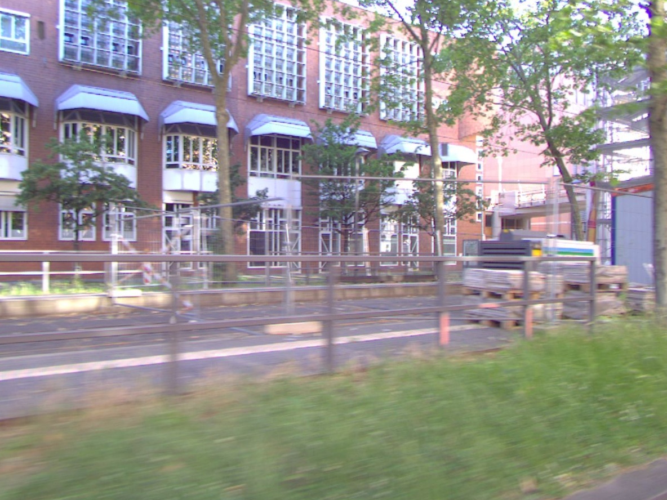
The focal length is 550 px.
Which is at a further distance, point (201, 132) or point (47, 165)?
point (201, 132)

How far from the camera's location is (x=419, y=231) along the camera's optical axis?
4324 cm

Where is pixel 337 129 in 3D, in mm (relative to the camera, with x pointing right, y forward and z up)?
(112, 33082, 6874)

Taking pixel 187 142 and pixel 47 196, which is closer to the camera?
pixel 47 196

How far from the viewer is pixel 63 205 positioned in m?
26.2

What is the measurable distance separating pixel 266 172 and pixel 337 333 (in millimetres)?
28374

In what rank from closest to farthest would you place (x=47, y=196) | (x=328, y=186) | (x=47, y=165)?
(x=47, y=165)
(x=47, y=196)
(x=328, y=186)

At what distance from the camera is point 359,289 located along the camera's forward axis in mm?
16588

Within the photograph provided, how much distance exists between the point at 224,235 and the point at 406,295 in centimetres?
559

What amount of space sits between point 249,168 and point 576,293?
27.6m

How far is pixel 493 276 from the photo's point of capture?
8150mm

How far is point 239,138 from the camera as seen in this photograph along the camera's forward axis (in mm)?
32804

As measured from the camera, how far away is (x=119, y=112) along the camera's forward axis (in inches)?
1094

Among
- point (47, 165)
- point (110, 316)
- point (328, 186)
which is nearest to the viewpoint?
point (110, 316)

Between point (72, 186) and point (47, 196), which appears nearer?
point (47, 196)

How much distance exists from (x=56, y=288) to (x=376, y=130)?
30629 mm

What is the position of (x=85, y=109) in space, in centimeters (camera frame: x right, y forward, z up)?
(-1254, 2656, 683)

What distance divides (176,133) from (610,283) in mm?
24602

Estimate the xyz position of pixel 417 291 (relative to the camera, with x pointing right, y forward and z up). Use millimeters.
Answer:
(2536, 17705, -1222)

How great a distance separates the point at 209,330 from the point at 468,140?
41.2m

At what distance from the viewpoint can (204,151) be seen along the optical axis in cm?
3483

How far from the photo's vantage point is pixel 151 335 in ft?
27.4

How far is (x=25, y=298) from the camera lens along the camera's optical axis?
34.9ft
